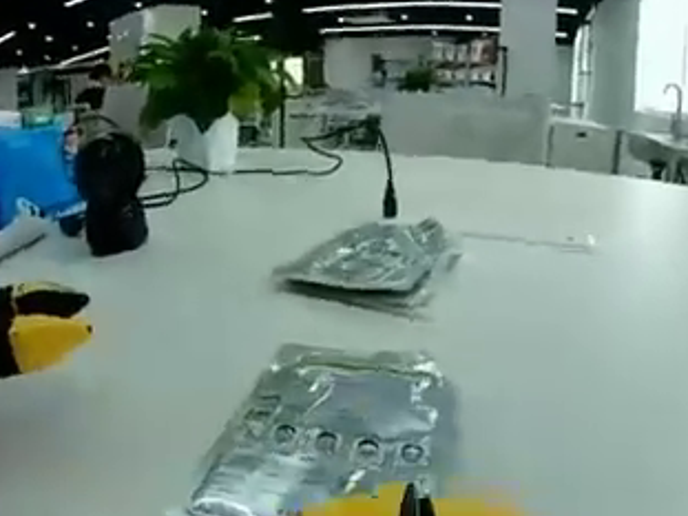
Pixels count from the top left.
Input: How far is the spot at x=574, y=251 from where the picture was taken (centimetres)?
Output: approximately 47 centimetres
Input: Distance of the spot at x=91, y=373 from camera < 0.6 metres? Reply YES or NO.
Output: YES
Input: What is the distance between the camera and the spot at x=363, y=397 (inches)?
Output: approximately 11 inches
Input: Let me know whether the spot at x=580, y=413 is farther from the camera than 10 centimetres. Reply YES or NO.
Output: YES
